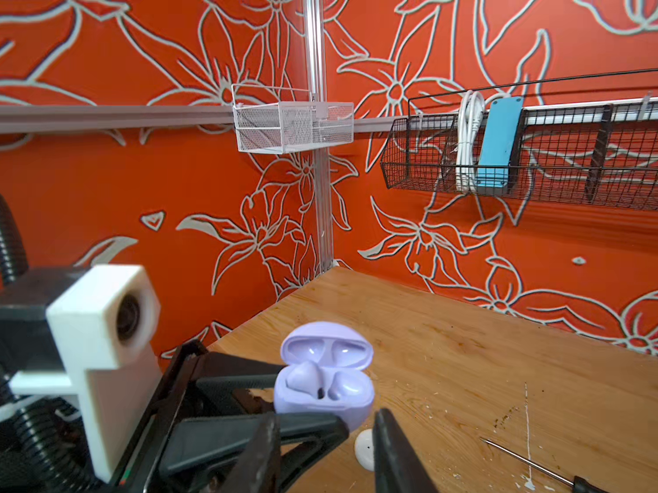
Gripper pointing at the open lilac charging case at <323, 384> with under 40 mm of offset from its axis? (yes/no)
Yes

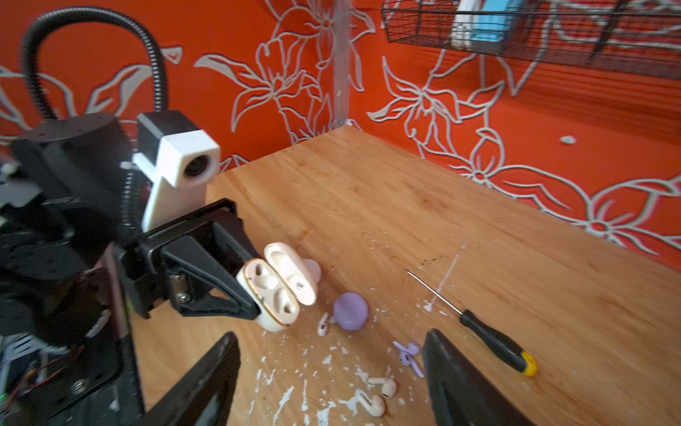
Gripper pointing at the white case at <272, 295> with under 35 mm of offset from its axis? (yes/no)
No

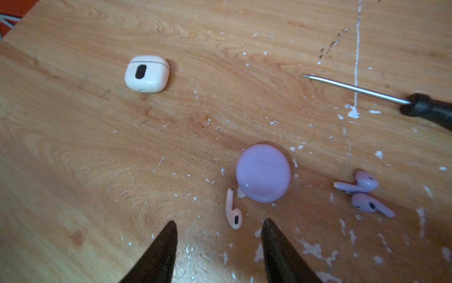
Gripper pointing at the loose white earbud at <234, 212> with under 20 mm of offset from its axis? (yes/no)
No

